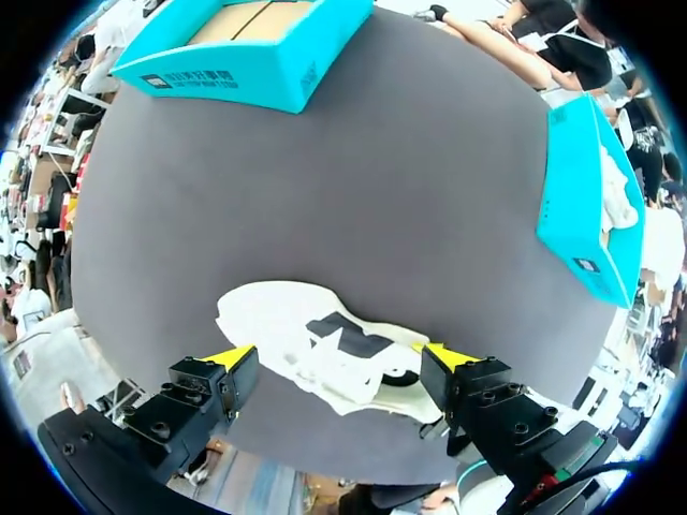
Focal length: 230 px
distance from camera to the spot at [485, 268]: 0.285 m
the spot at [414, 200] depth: 0.273 m
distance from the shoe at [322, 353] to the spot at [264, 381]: 0.170 m
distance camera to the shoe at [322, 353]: 0.212 m
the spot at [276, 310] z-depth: 0.233 m
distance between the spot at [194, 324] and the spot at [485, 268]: 0.452 m
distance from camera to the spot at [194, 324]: 0.296 m
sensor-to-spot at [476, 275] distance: 0.286 m
